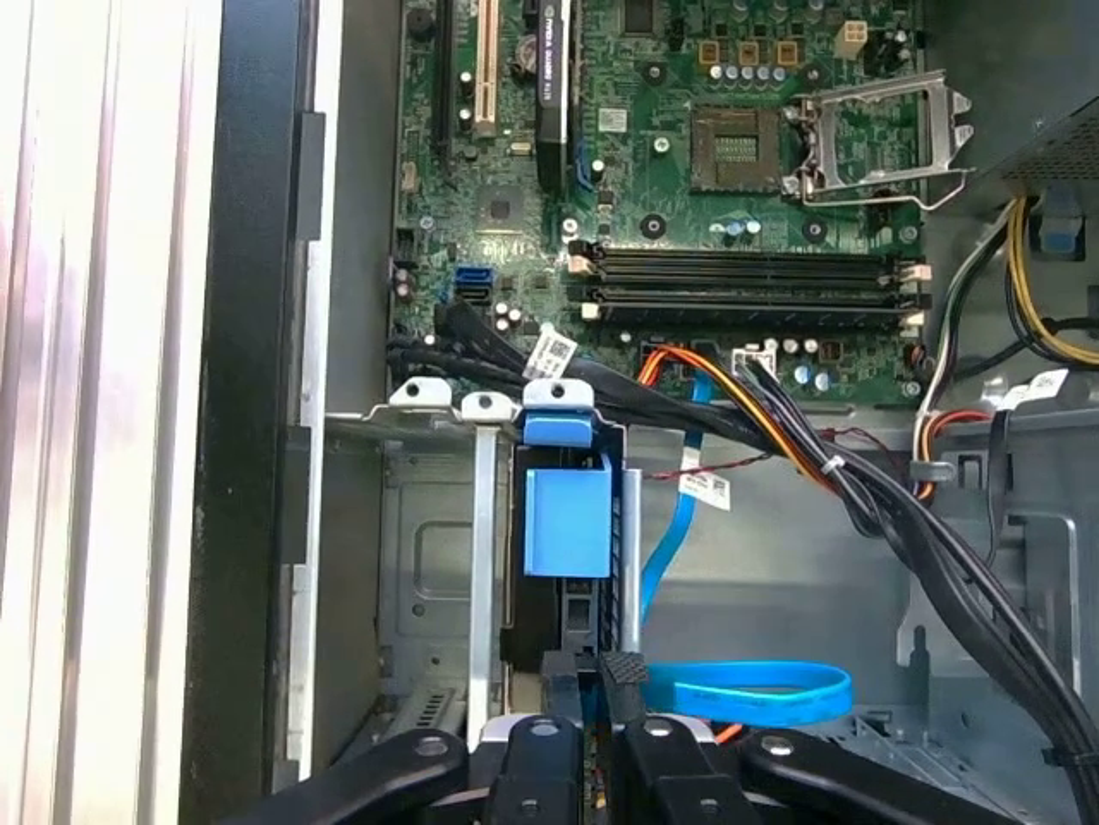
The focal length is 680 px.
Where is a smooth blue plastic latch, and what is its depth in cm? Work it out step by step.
Pixel: (567, 542)
Opposite edges: (568, 470), (568, 576)
Size in pixels = 576 − 470 = 106 px
Real size ≈ 2.6 cm
Depth = focal length × real size ÷ size in pixels = 680 × 2.6 ÷ 106 = 16.7 cm
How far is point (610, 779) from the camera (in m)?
0.123
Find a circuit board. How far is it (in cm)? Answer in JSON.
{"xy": [665, 73], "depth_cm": 32.1}
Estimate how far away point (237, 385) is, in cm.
15.3
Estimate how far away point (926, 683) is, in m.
0.315
